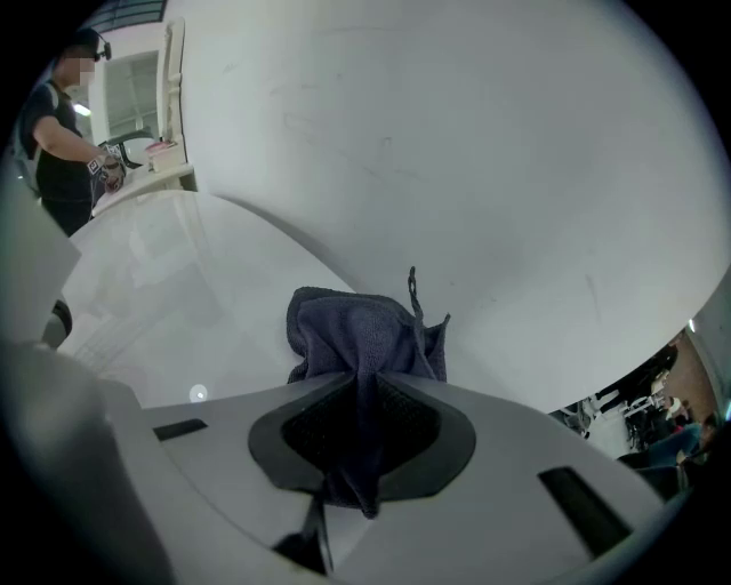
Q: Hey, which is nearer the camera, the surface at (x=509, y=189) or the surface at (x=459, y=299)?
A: the surface at (x=509, y=189)
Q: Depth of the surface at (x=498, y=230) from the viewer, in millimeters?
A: 114 mm
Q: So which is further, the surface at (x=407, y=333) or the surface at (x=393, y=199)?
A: the surface at (x=393, y=199)
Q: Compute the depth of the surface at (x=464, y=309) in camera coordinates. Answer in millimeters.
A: 166 mm
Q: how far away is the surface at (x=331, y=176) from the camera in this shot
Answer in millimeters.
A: 168 mm
